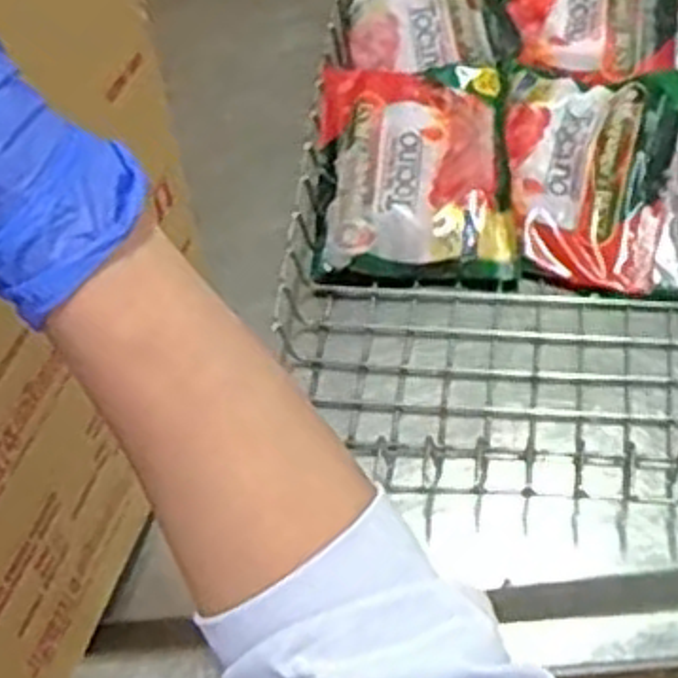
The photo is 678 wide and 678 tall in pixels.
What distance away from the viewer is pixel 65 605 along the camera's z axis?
0.524m

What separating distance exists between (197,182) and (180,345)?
408 millimetres

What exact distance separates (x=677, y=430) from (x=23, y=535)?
343mm

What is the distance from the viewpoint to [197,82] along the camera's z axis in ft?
2.606

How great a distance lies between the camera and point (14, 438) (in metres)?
0.452

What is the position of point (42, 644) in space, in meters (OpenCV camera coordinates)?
(-0.138, 0.143, 0.512)

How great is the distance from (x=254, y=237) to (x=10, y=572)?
284 millimetres

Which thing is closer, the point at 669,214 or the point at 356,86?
the point at 669,214

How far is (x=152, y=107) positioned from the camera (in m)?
0.501

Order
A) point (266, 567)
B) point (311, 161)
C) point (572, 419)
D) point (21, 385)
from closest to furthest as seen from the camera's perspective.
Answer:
1. point (266, 567)
2. point (21, 385)
3. point (572, 419)
4. point (311, 161)

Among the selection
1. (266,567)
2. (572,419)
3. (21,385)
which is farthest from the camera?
(572,419)

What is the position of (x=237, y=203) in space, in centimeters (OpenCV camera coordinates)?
(-6.4, -8.5, 69.0)

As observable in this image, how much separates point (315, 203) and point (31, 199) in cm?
38.2

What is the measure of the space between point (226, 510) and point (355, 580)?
0.041 metres

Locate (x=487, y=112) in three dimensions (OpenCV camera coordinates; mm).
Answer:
(91, -138, 665)

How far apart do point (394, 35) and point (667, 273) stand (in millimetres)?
243

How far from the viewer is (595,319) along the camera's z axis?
0.634 metres

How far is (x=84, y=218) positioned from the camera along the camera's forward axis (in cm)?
30.2

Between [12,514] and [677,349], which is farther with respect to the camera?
[677,349]

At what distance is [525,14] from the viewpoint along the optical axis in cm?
72.2

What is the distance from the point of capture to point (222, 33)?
80.6 centimetres

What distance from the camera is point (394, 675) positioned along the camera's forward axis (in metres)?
0.293

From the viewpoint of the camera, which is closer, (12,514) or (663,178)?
(12,514)
